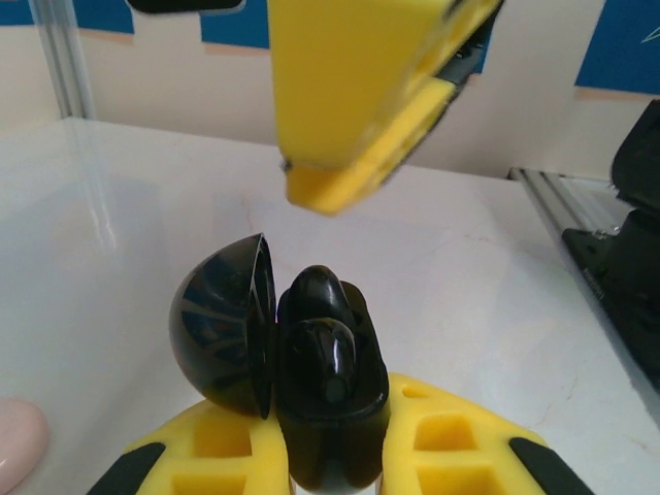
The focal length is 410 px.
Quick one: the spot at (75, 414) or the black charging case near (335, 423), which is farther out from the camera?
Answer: Looks like the spot at (75, 414).
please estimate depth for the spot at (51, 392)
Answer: I'd estimate 21.7 cm.
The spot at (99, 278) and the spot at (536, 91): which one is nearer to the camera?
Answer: The spot at (99, 278) is the nearer one.
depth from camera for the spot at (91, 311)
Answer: About 27.3 cm.
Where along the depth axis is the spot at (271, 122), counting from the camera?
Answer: Maybe 65.3 cm.
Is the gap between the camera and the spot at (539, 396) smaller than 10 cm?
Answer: nope
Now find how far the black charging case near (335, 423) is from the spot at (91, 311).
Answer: About 26.6 cm apart.
